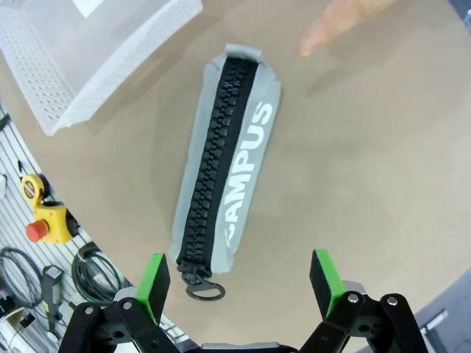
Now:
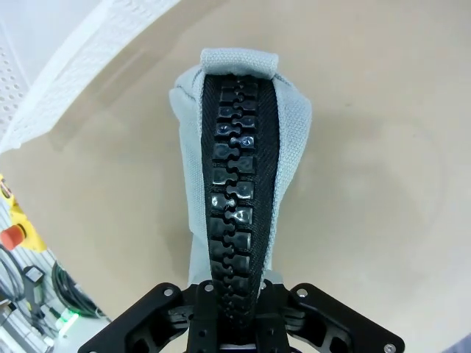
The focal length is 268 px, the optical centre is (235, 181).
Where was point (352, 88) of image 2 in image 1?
[306, 69]
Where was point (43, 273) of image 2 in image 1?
[61, 272]
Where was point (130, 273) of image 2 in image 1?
[153, 231]
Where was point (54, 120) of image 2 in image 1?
[94, 110]
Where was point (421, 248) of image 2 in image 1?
[383, 185]
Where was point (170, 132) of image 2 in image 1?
[184, 111]
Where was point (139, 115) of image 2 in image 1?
[161, 101]
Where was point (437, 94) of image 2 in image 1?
[371, 66]
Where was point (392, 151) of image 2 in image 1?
[341, 110]
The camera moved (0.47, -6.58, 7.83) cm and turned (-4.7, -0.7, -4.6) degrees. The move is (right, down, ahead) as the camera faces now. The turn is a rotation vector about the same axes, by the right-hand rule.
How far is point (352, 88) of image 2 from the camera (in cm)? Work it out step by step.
Same point in image 1: (306, 69)
Lens distortion: too large to triangulate
Depth by eye ≈ 16.9 cm
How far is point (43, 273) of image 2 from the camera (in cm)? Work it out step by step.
Same point in image 1: (61, 272)
Lens distortion: too large to triangulate
Depth by eye ≈ 45.4 cm
